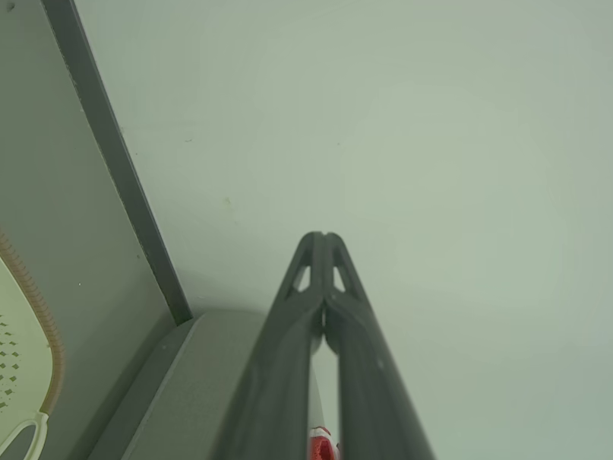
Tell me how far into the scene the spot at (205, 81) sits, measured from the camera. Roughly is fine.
about 56 centimetres
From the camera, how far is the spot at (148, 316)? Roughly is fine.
about 77 centimetres
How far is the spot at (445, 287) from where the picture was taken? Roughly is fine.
about 63 centimetres
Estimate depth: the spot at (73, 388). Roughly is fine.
about 62 centimetres
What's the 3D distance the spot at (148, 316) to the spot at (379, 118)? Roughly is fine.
about 60 centimetres
